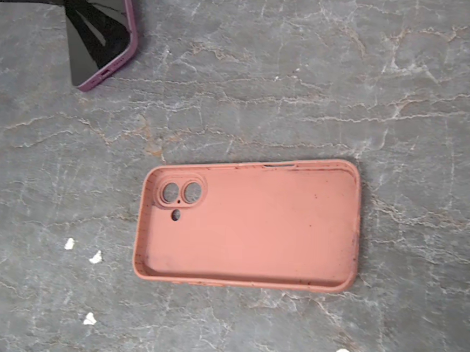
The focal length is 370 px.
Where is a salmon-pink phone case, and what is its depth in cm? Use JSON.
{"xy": [260, 225], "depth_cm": 23.4}
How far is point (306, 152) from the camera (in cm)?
23.8
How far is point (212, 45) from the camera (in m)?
0.28
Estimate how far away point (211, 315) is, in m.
0.23
